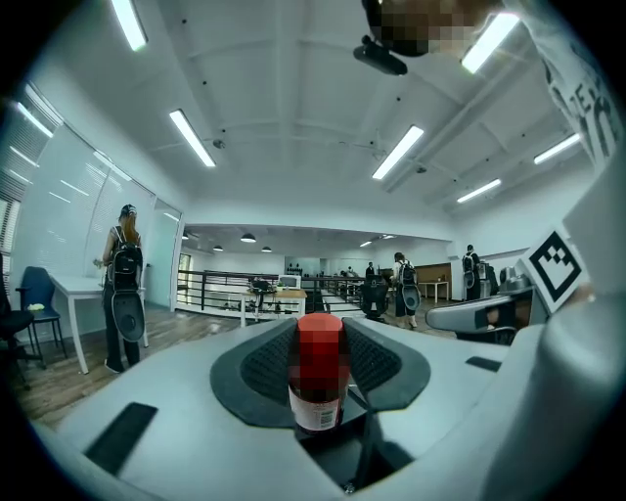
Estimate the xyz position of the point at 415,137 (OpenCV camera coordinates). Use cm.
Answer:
(130.2, -146.2, 144.1)

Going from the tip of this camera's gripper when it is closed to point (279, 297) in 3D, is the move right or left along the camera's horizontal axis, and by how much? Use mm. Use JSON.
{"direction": "left", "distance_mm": 533}

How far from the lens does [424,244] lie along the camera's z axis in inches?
200.68

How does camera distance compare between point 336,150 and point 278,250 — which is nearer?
point 336,150

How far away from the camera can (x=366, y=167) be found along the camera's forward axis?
10.576 feet

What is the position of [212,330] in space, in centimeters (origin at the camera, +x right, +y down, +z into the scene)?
(-179.1, 142.0, 205.4)

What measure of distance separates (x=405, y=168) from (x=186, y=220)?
538.6cm

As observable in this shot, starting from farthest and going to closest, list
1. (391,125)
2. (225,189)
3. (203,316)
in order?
(225,189), (203,316), (391,125)

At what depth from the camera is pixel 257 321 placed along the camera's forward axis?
9.191 feet

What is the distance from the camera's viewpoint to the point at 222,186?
10.502 feet

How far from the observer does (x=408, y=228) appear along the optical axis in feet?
12.169

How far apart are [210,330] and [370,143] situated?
4639mm

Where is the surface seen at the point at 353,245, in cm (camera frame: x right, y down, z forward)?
(135.9, -12.4, 523.1)

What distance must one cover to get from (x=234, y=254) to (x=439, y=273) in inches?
297.03

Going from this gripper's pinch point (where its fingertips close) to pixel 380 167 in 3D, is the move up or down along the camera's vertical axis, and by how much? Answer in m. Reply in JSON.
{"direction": "up", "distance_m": 1.414}

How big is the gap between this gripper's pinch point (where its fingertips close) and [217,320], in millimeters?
3519

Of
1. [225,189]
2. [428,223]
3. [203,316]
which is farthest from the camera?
[428,223]

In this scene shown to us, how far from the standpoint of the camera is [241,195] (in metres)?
3.235

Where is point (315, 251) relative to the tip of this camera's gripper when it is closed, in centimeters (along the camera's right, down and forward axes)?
(-2.8, 6.3, 489.0)

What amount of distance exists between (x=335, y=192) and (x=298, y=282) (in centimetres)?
238.9

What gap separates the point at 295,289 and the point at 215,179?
344.3 centimetres

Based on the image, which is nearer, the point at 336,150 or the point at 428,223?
the point at 336,150

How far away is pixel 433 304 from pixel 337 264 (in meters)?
3.497

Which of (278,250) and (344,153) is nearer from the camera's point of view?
(344,153)

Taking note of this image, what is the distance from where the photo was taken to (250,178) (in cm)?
333.3

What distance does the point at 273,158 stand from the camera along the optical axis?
3.085 meters

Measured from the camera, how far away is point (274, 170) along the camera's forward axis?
135.66 inches
